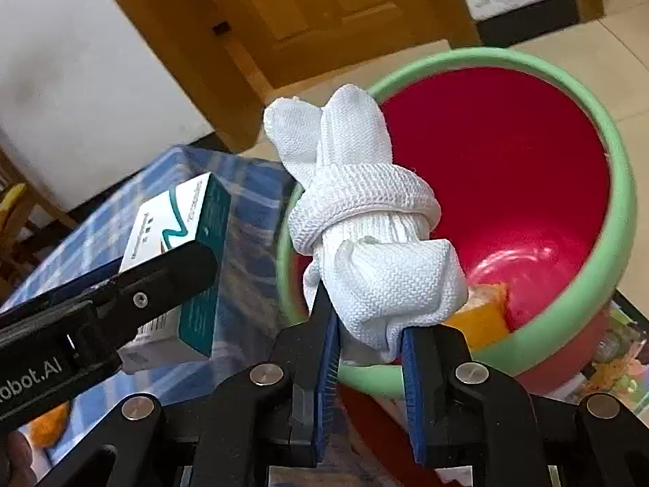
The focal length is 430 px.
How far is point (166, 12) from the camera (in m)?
1.233
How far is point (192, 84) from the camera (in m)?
1.366
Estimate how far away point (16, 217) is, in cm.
136.2
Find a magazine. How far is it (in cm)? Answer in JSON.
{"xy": [637, 366], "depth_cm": 33.9}
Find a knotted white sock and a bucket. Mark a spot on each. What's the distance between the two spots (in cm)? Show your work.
Knotted white sock: at (369, 221), depth ~ 10.8 cm
Bucket: at (617, 194), depth ~ 19.0 cm
Offset in the image plane ~ 12.5 cm
Depth offset = 19.0 - 10.8 = 8.2 cm
Distance = sqrt(offset in the image plane**2 + depth offset**2) = sqrt(12.5**2 + 8.2**2) = 14.9 cm
